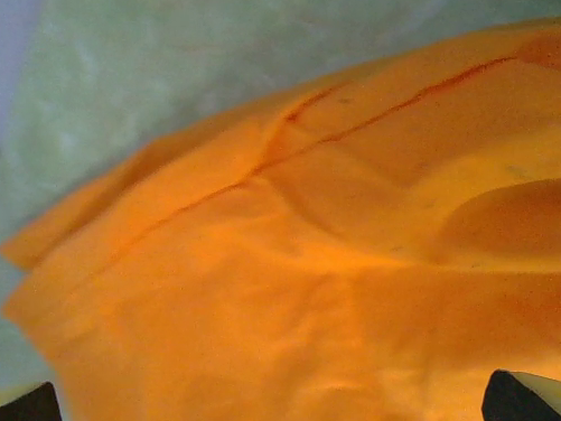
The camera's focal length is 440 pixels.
### Guess how far the spot at (93, 260) is from the lens. Use cm. A rough figure will do.
30

### delta depth the spot at (290, 63) vs the spot at (408, 291)? Use cm. A rough figure will do.
3

### dist the spot at (403, 291) to the spot at (290, 63)? Use cm. A rough figure will do.
12

### What's the depth of the spot at (38, 282) in this frame? Use cm. A rough figure will do.
36

### Q: distance between the spot at (93, 260) and the spot at (38, 282)? Use cm. A rough figure will do.
10

### Work out how far the spot at (65, 62) is from the camera's viewpoint. Use cm. A rough figure will do.
31

### Along the viewing direction, how far away is the spot at (156, 270)? Use cm. A rough figure will do.
26

### Checking: how far is the spot at (403, 291) from my camera right now? Use cm. A rough figure will do.
18

